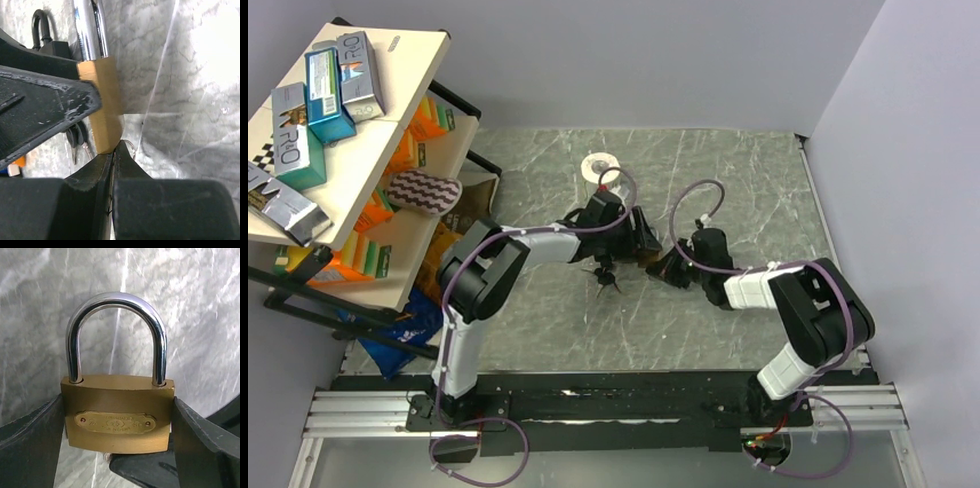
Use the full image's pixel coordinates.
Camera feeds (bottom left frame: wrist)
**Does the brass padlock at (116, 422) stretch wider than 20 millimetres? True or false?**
True.

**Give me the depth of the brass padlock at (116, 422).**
The brass padlock at (116, 422) sits about 0.139 metres away.

